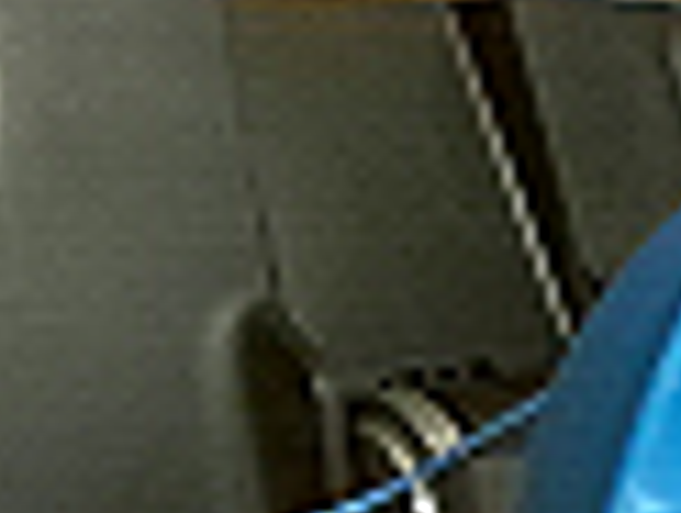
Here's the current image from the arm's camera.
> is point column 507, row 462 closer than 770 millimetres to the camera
yes
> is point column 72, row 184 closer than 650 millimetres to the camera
yes
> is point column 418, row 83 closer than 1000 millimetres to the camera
yes
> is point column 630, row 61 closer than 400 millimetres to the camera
no
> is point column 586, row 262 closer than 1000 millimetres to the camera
yes
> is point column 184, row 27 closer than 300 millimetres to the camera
no
